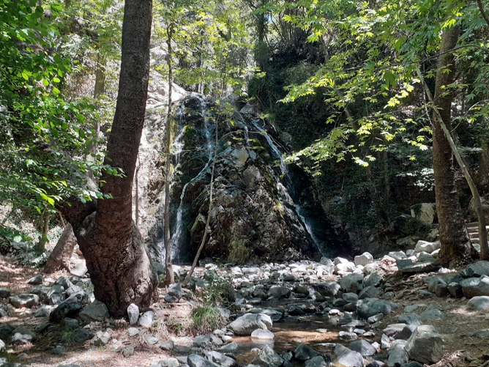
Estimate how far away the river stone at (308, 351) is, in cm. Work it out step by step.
Edges: (294, 355), (320, 355)
True size: about 33.4 cm
Size in pixels = 320 - 294 = 26 px
Focal length: about 330 px
Distance from the camera = focal length * true size / size in pixels = 330 * 33.4 / 26 = 423.9 cm
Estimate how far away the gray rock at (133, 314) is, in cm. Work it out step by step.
Edges: (131, 303), (135, 324)
True size: about 29.8 cm
Size in pixels = sqrt((135 - 131)^2 + (324 - 303)^2) = 21 px
Distance from the camera = focal length * true size / size in pixels = 330 * 29.8 / 21 = 468.3 cm
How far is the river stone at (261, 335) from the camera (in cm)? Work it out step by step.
Edges: (251, 333), (274, 336)
True size: about 36.1 cm
Size in pixels = sqrt((274 - 251)^2 + (336 - 333)^2) = 23 px
Distance from the camera = focal length * true size / size in pixels = 330 * 36.1 / 23 = 518.0 cm
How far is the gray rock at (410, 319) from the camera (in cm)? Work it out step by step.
Edges: (396, 318), (421, 320)
True size: about 36.5 cm
Size in pixels = sqrt((421 - 396)^2 + (320 - 318)^2) = 25 px
Distance from the camera = focal length * true size / size in pixels = 330 * 36.5 / 25 = 481.8 cm
